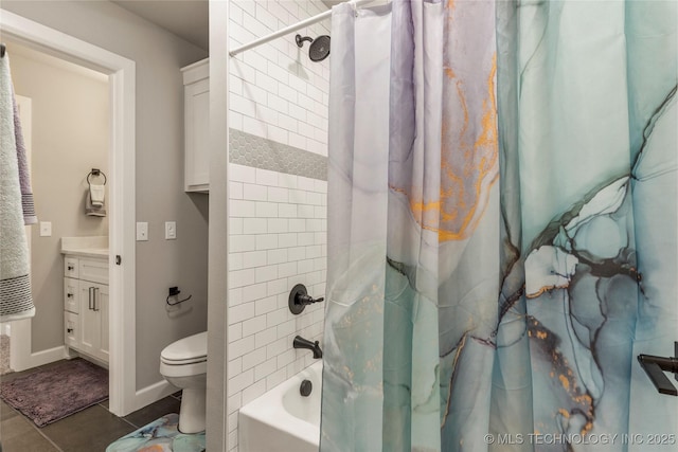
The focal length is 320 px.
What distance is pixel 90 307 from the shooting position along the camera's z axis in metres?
2.62

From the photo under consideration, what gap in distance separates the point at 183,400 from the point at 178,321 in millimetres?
721

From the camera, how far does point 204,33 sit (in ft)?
7.98

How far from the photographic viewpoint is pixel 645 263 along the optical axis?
0.63 meters

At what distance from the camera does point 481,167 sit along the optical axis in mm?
765

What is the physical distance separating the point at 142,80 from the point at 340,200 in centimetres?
206

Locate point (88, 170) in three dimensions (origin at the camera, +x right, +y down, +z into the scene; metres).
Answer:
(-2.45, -0.54, 3.17)

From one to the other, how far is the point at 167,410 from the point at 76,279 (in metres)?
1.48

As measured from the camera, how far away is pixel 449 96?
0.81m

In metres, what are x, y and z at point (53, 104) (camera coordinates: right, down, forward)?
(-2.55, -1.09, 2.90)

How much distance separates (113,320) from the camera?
2.08 meters

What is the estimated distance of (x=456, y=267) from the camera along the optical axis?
0.80 metres

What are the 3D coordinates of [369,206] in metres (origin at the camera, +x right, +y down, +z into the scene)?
(0.08, -0.05, 0.90)

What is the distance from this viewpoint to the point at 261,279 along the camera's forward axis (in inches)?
58.6

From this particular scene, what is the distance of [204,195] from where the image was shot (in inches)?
103

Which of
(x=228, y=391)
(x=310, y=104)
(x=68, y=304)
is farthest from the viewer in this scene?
(x=68, y=304)

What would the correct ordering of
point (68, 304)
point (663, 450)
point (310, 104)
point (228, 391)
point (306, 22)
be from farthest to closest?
1. point (68, 304)
2. point (310, 104)
3. point (228, 391)
4. point (306, 22)
5. point (663, 450)

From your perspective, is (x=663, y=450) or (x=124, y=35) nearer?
(x=663, y=450)

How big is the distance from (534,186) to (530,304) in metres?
0.26

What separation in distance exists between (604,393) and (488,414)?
24 cm

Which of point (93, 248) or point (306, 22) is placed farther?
point (93, 248)

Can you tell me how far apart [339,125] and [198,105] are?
1.85 m
